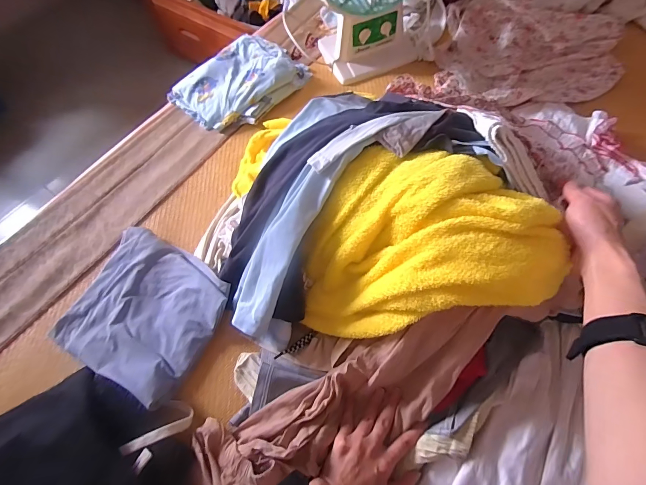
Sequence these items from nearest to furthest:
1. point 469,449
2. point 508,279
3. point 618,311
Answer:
1. point 618,311
2. point 508,279
3. point 469,449

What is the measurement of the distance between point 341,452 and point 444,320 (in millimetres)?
209

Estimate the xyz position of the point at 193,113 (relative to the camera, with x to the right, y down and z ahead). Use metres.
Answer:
(-0.272, -0.270, 0.712)

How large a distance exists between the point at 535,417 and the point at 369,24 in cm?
73.7

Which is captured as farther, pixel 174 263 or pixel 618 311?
pixel 174 263

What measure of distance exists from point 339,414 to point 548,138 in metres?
0.560

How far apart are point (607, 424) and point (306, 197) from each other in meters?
0.335

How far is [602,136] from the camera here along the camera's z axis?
1.904ft

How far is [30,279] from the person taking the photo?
562mm

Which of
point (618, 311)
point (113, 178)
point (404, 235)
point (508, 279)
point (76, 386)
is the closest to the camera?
point (618, 311)

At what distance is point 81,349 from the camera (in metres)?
0.499

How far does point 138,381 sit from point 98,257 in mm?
253

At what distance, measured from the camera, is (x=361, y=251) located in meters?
0.404

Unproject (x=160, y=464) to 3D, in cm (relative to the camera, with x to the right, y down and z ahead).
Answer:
(-20.0, 27.3, 41.6)

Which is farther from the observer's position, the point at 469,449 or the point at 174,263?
the point at 174,263

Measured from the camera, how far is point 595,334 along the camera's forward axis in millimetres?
275

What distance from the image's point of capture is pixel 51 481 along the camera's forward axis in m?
0.397

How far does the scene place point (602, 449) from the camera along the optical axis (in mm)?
218

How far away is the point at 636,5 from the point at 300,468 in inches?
43.22

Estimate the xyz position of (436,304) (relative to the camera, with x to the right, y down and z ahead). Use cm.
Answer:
(11.8, 6.4, 34.9)

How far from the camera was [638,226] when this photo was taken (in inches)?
18.66

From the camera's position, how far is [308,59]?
0.765m

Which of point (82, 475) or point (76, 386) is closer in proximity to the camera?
point (82, 475)
